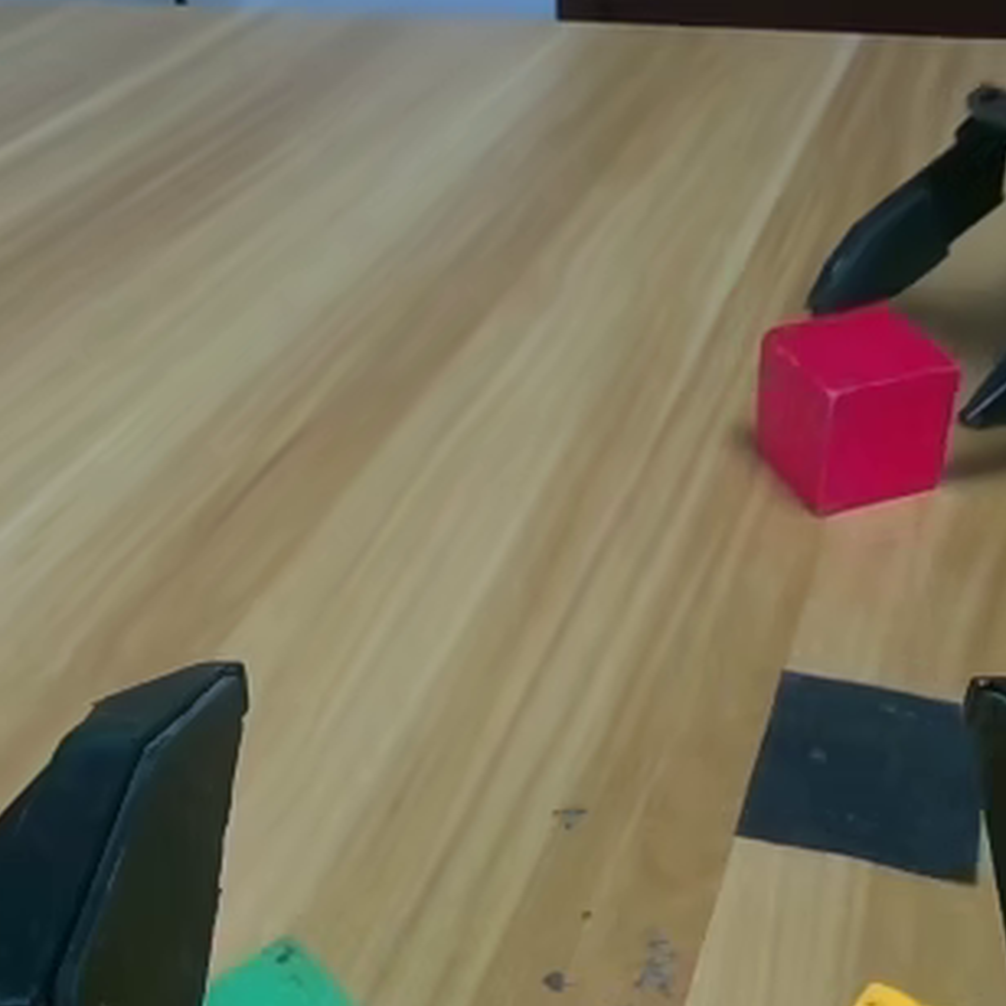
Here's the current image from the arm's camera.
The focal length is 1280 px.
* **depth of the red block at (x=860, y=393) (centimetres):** 33.8
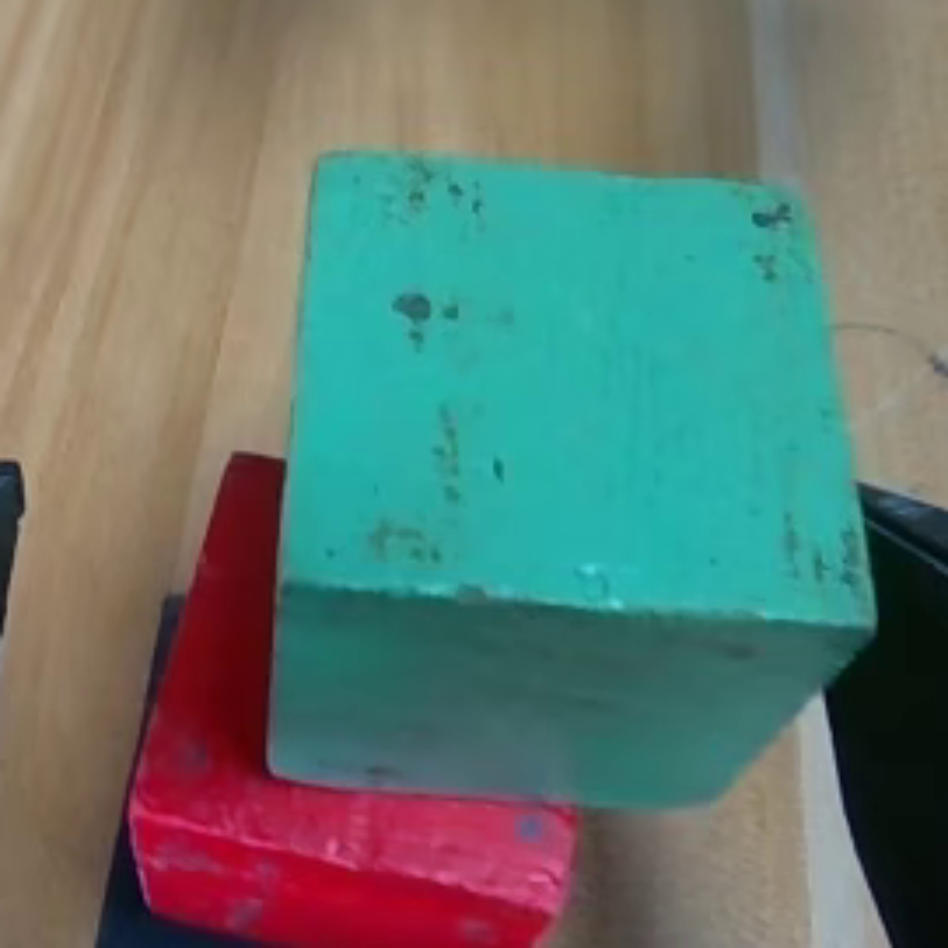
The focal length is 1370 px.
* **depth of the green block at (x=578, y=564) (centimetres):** 9.5
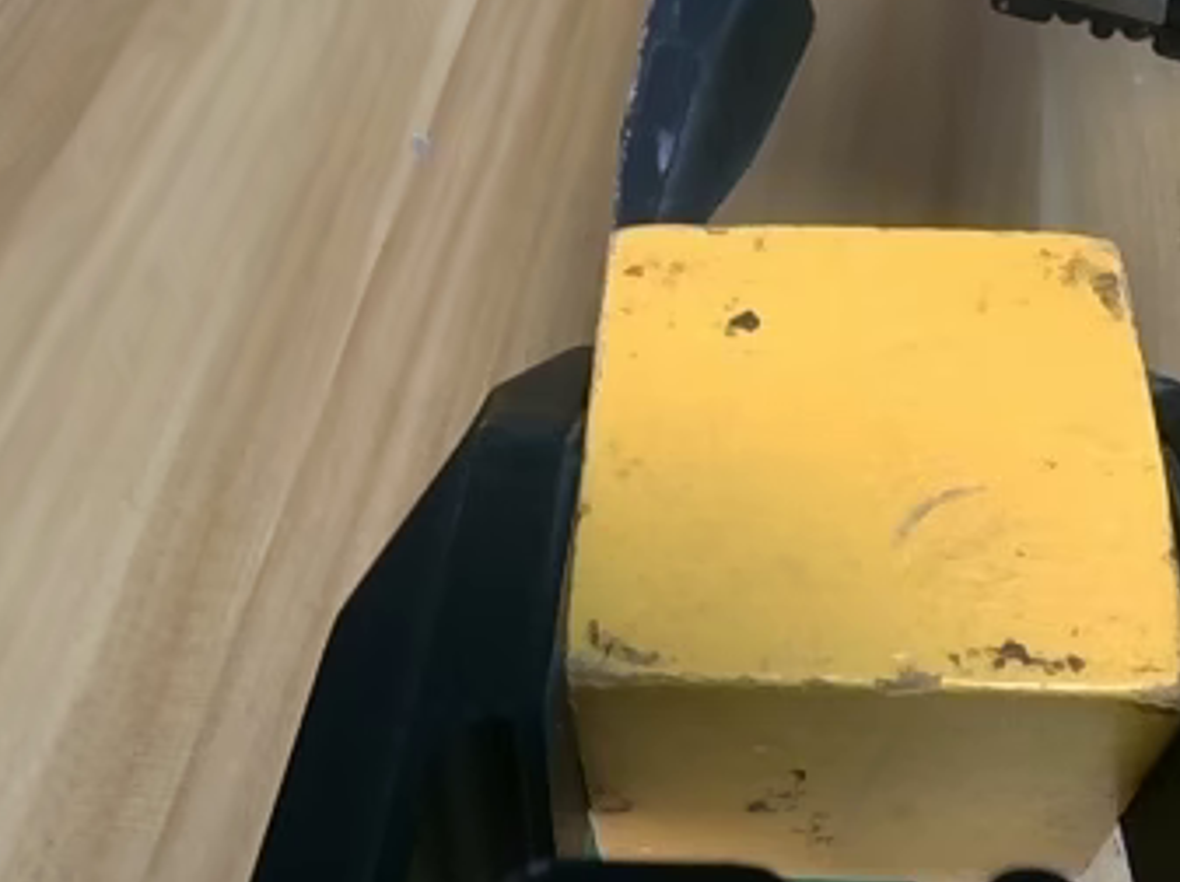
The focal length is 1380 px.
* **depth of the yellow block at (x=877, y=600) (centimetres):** 8.9
